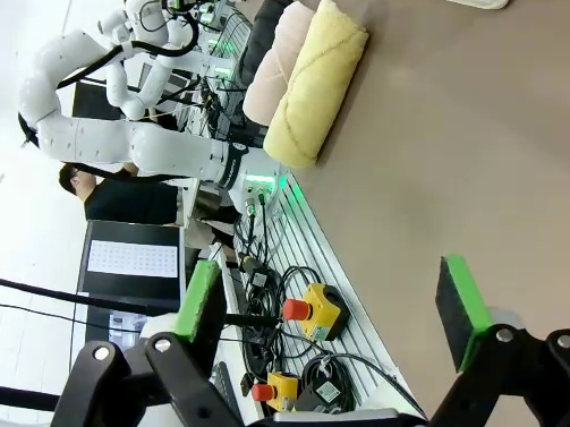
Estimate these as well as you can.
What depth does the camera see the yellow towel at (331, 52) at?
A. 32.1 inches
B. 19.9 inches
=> B
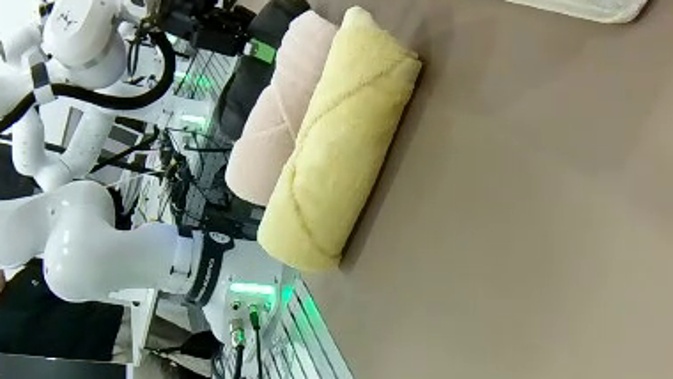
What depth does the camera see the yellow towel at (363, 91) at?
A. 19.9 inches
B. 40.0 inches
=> A
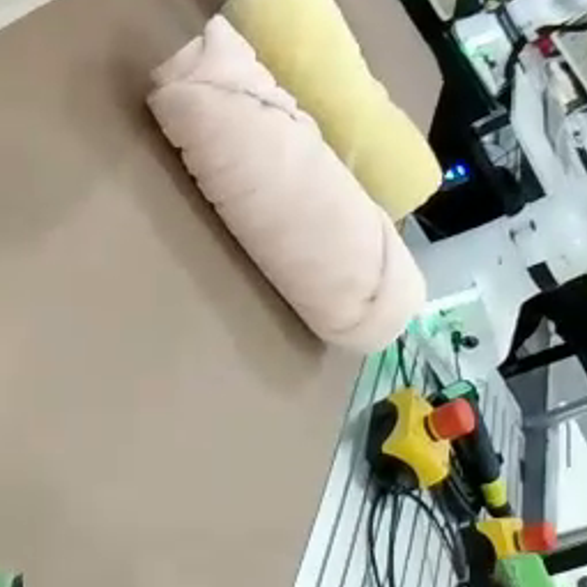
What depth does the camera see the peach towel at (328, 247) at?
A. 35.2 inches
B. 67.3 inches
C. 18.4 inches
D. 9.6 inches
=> C
